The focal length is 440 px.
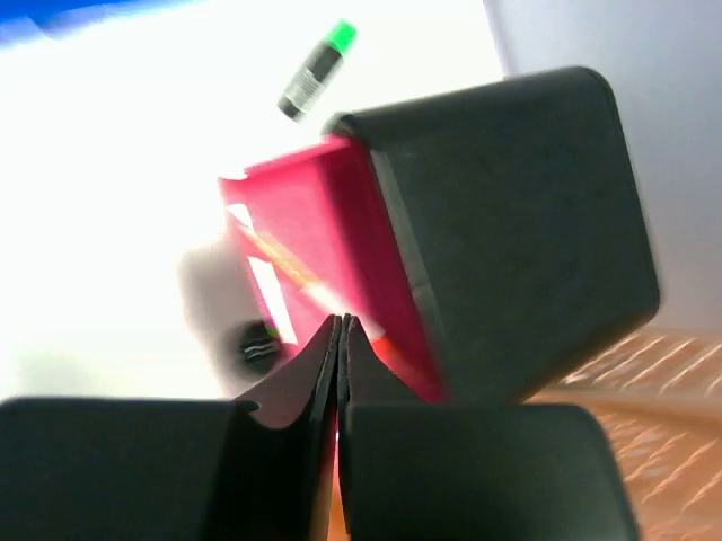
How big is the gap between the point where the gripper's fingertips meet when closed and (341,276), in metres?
0.112

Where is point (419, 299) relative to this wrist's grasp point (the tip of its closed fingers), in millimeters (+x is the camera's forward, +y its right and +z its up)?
(76, 36, 5)

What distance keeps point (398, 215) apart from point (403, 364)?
0.303ft

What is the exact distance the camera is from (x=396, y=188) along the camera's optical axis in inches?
8.73

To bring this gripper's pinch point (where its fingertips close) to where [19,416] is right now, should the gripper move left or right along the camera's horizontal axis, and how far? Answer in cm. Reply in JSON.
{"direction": "left", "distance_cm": 2.0}

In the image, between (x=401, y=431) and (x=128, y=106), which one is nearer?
(x=401, y=431)

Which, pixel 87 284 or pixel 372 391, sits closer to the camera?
pixel 372 391

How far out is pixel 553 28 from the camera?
1.419ft

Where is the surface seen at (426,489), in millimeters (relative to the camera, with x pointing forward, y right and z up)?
(30, 4, -15)

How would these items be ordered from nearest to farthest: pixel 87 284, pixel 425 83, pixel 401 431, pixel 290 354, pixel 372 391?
pixel 401 431
pixel 372 391
pixel 290 354
pixel 87 284
pixel 425 83

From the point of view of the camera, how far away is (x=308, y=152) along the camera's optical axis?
0.751 feet

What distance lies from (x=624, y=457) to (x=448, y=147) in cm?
30.4

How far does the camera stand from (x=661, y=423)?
0.364 metres

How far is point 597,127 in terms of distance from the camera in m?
0.281

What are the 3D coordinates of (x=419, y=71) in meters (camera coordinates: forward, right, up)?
(0.442, 0.058, 0.207)

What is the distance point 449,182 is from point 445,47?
0.965 feet

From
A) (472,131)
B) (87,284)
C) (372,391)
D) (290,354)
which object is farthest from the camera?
(87,284)

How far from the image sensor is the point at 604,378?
30.4 centimetres

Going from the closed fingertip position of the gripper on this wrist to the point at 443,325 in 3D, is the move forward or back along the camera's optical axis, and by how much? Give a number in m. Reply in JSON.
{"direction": "forward", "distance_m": 0.080}

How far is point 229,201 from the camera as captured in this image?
209 millimetres

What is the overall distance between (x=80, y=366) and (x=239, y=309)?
0.119 meters

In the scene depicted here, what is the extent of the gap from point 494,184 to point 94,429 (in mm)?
241

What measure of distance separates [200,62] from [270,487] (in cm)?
38.4

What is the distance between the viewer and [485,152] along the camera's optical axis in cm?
24.4

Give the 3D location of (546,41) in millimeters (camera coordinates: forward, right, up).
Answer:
(443, 188, 239)

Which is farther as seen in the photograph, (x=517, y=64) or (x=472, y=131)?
(x=517, y=64)

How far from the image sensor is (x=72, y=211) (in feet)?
1.037
